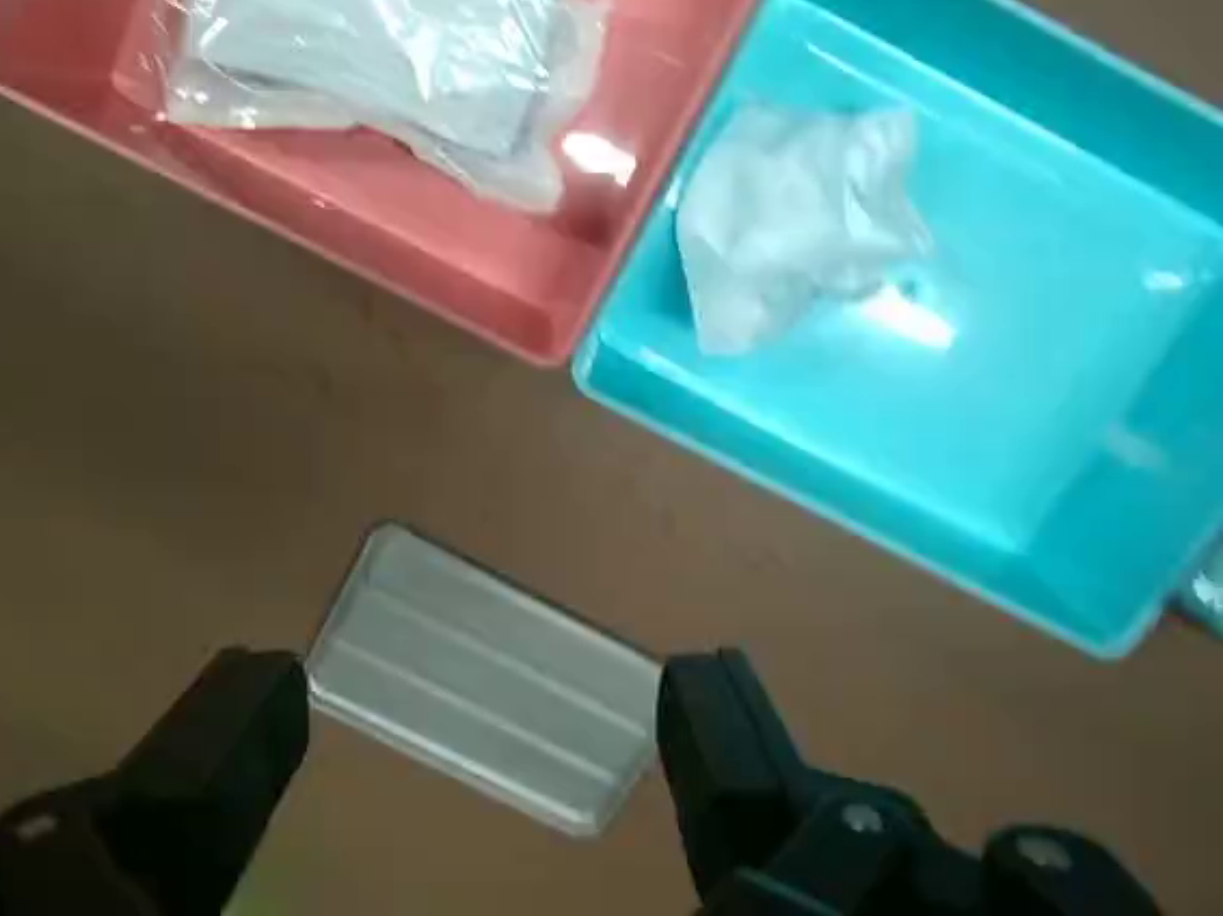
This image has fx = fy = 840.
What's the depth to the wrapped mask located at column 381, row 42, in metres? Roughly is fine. 0.45 metres
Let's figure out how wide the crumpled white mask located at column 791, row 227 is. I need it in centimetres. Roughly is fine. 12 centimetres
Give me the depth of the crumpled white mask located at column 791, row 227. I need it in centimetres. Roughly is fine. 42 centimetres
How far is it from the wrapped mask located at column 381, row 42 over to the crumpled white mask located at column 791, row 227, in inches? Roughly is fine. 9 inches
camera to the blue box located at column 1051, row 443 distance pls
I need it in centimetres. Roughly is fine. 48 centimetres
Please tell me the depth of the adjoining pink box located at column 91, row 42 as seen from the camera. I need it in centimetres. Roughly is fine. 43 centimetres
